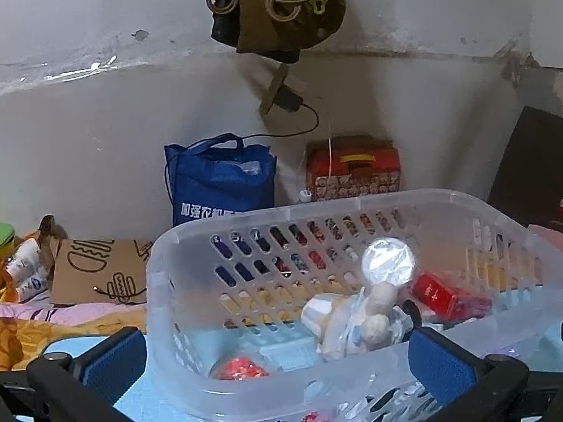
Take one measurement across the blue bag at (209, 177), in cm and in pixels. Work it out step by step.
True span ≈ 26.5 cm
Edge pixels: (168, 185), (275, 165)
Span in the image = sqrt((275 - 168)^2 + (185 - 165)^2) = 109 px
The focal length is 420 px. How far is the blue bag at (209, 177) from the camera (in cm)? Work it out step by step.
Distance = focal length * true span / span in the image = 420 * 26.5 / 109 = 102.1 cm
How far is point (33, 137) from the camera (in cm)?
93.0
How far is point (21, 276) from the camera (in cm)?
94.1
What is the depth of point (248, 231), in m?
0.35
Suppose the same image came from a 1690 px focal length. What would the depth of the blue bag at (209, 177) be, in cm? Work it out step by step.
Distance = focal length * true span / span in the image = 1690 * 26.5 / 109 = 410.9 cm
